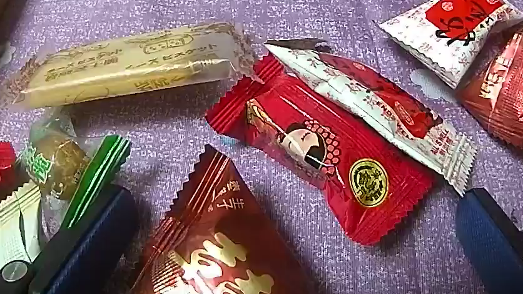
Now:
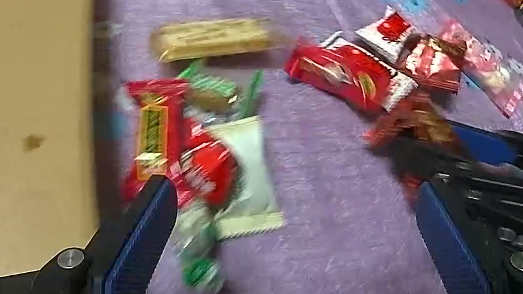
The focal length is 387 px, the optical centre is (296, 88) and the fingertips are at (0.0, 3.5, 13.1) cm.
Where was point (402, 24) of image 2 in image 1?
[485, 3]
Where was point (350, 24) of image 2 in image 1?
[383, 6]
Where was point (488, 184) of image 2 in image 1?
out of view
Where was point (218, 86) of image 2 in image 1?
[37, 164]
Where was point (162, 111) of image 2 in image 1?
out of view
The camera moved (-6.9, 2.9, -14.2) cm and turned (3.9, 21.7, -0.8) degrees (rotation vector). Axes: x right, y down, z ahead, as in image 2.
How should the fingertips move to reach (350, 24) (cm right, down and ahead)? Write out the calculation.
In image 1: (383, 6)
Lens distortion: small
Without the rotation = (383, 6) rotated by (-3.9, -21.7, 0.8) degrees = (235, 34)
Shift in x = 235 - 350 = -115 px
Pixels from centre = 235 - 296 = -61 px
Depth = (focal length * move right - pixels from centre * move ahead) / shift = (387 * (-6.9) - (-61) * (-14.2)) / (-115) = (-2670.3 - 866.2) / (-115) = -3536.5 / (-115) = 30.8 cm
Right of the camera = (x - centre x) * depth / focal length = (350 - 296) * 30.8 / 387 = 4.3 cm
Down from the camera = (y - centre y) * depth / focal length = (24 - 88) * 30.8 / 387 = -5.1 cm
From the fingertips = (right, down, depth) - fingertips = (4.3, -5.1, 30.8) - (0.0, 3.5, 13.1) = (4.3, -8.6, 17.7) cm
Between the fingers? no
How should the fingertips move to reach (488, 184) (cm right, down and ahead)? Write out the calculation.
In image 1: out of view, so can't triangulate
Estimated depth: about 15.1 cm
Right of the camera: about 8.4 cm
Down from the camera: about 4.2 cm
From the fingertips = (right, down, depth) - fingertips = (8.4, 4.2, 15.1) - (0.0, 3.5, 13.1) = (8.4, 0.7, 2.0) cm
Between the fingers? no
